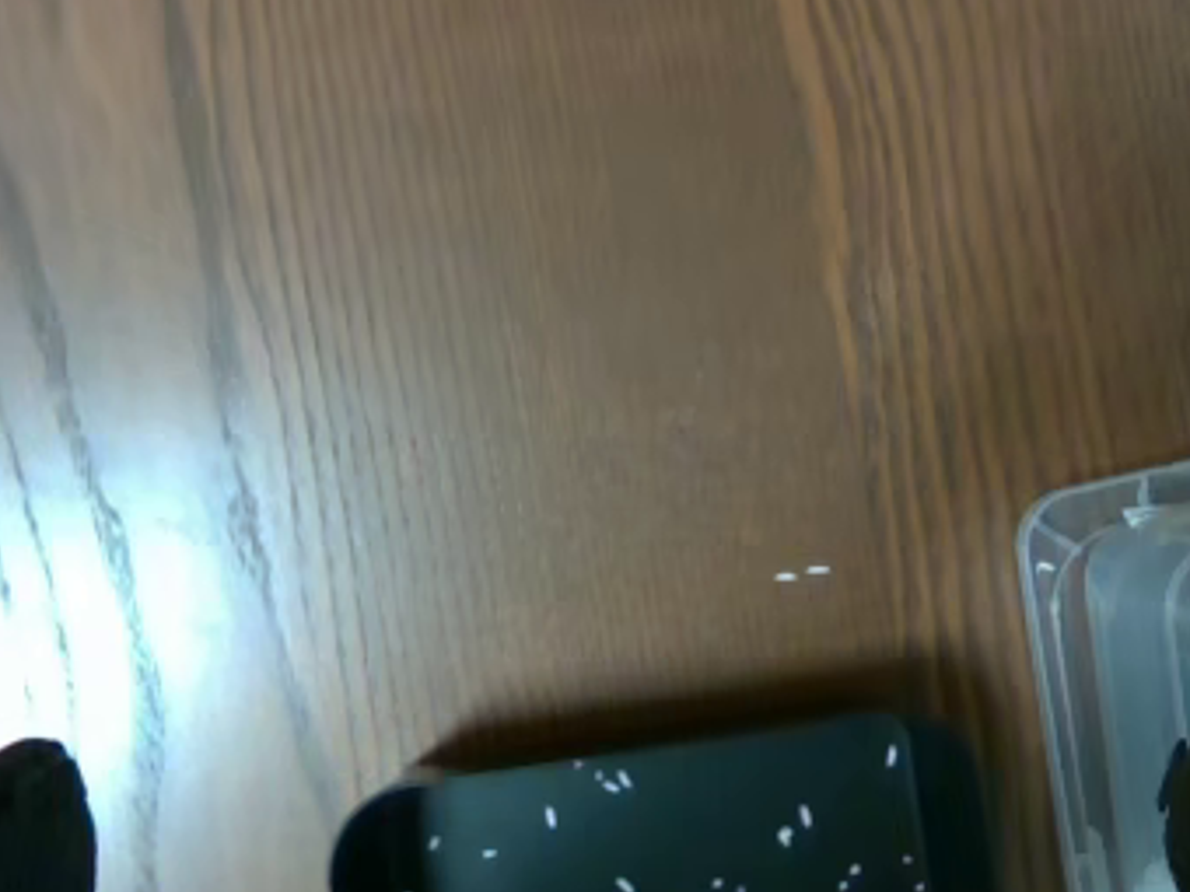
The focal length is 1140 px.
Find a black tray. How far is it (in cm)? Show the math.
Position in the image: (677, 813)
Edge pixels: (334, 867), (992, 867)
Apparent size = 992 - 334 = 658 px
Actual size ≈ 21.0 cm
Distance = focal length · actual size / apparent size = 1140 · 21.0 / 658 = 36.4 cm
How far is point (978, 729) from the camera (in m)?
0.368
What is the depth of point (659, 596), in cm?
36.4
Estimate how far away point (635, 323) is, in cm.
36.4
